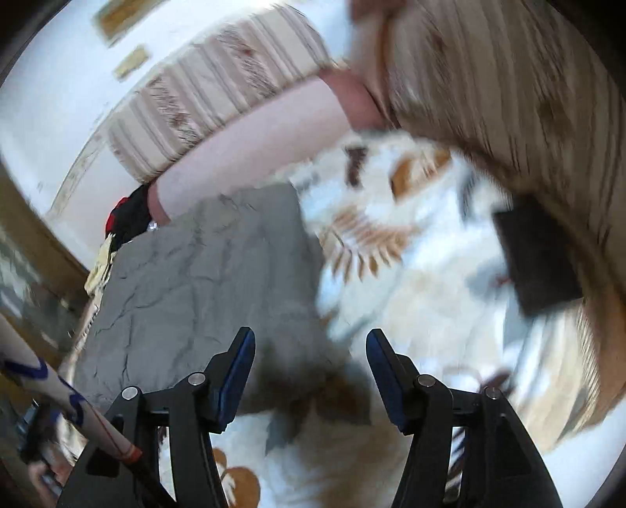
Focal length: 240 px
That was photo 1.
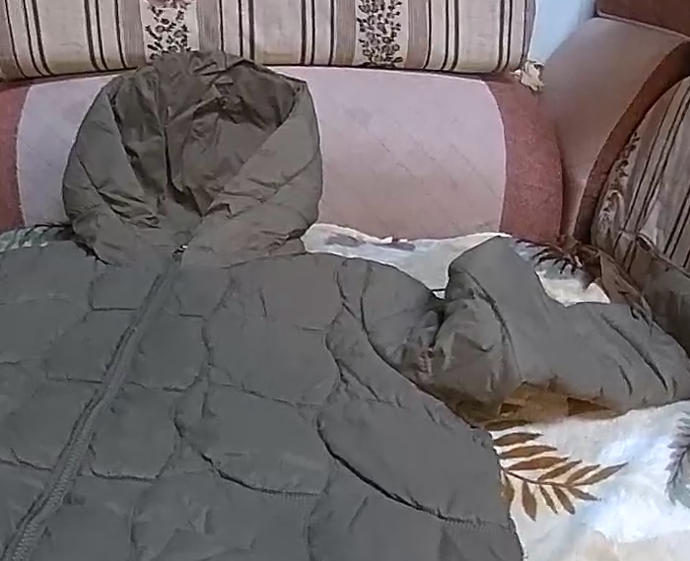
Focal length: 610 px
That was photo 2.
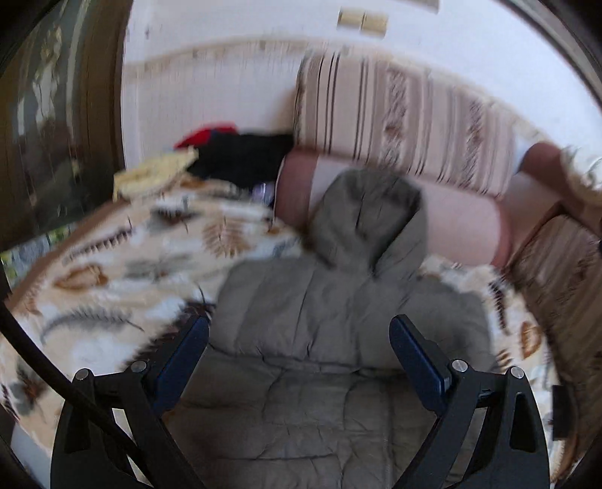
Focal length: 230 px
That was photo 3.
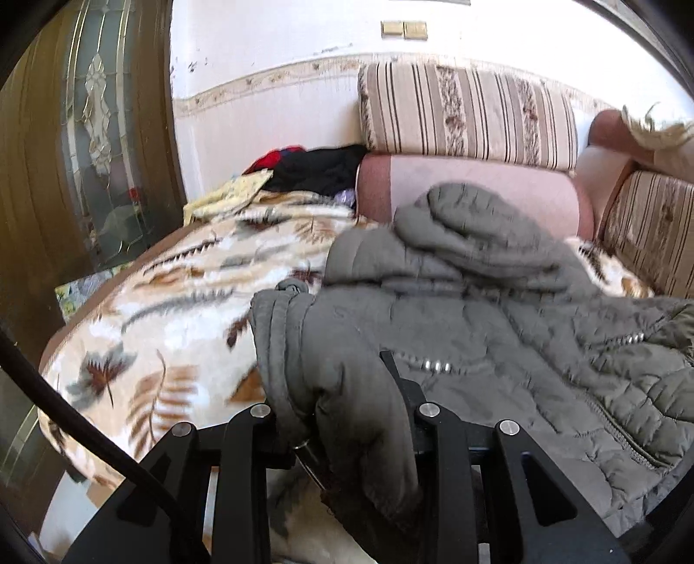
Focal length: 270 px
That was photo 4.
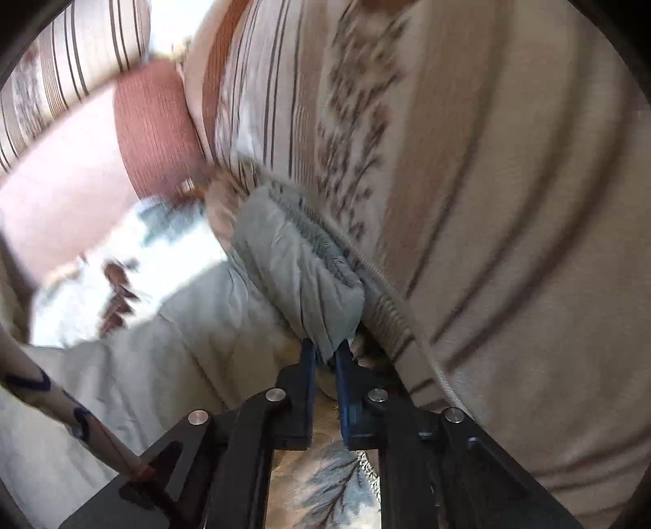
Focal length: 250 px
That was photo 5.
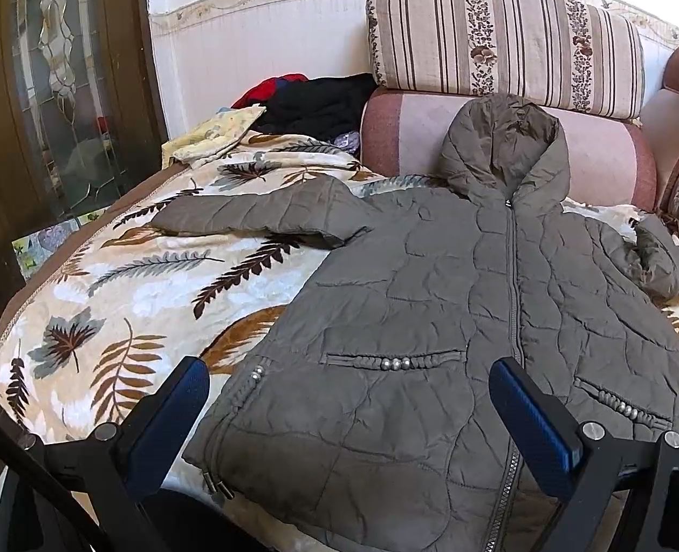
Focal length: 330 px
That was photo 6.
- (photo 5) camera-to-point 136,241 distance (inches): 10.8
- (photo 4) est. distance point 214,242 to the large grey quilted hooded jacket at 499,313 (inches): 25.8
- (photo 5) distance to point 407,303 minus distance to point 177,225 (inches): -6.3
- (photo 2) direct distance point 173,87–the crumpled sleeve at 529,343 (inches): 18.9
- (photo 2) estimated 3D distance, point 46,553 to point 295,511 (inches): 5.4
